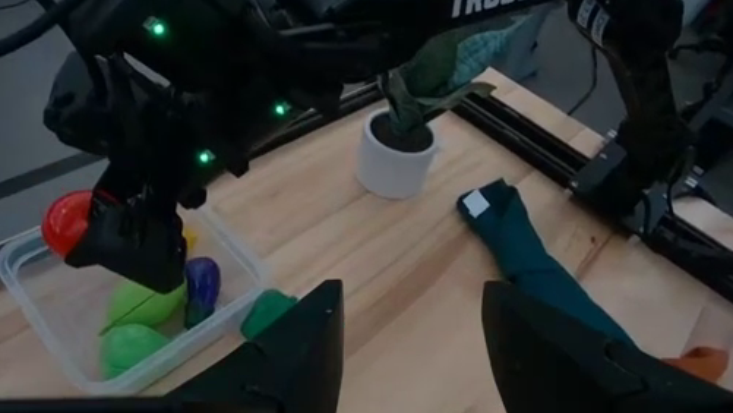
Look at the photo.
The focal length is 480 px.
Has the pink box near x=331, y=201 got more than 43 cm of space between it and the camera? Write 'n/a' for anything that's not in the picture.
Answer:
n/a
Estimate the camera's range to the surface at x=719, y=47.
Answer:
Around 307.5 cm.
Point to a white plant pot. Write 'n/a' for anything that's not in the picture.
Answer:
x=392, y=157
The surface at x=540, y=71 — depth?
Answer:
Around 302.9 cm.
